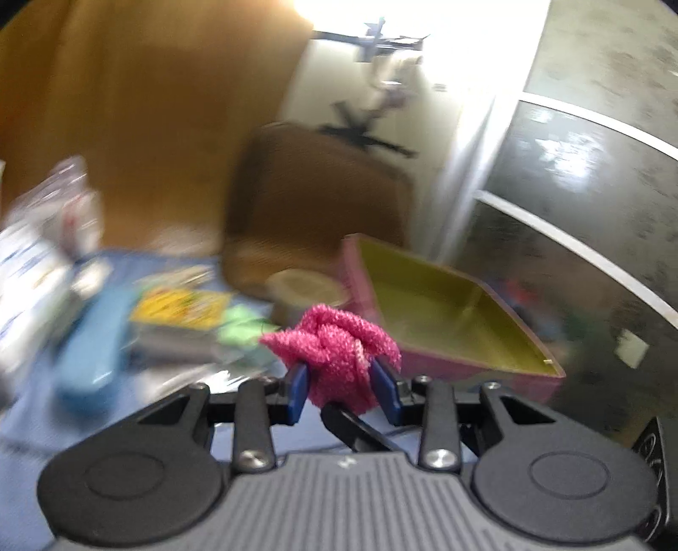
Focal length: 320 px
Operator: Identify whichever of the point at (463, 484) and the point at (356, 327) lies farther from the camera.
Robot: The point at (356, 327), I'd say.
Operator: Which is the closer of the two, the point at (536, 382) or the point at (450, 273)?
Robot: Should be the point at (536, 382).
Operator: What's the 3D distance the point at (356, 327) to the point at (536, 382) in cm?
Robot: About 30.2 cm, straight-line.
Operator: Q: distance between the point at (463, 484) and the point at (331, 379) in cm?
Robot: Just about 9.3 cm.
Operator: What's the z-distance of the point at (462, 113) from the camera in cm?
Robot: About 61.2 cm.
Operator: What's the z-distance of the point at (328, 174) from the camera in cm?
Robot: Estimated at 50.5 cm.
